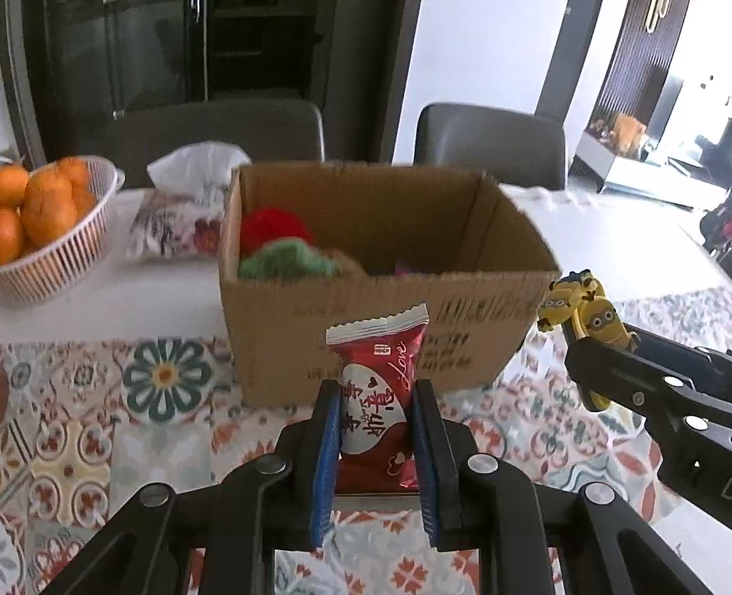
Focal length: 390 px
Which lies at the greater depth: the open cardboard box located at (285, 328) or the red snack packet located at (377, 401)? open cardboard box
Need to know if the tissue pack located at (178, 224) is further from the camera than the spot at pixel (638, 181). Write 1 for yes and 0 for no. 0
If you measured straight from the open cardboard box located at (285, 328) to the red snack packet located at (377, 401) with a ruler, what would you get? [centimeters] 14.2
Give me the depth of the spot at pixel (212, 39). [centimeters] 110.9
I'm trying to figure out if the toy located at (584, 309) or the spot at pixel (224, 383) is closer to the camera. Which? toy located at (584, 309)
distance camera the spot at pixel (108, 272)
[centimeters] 40.2
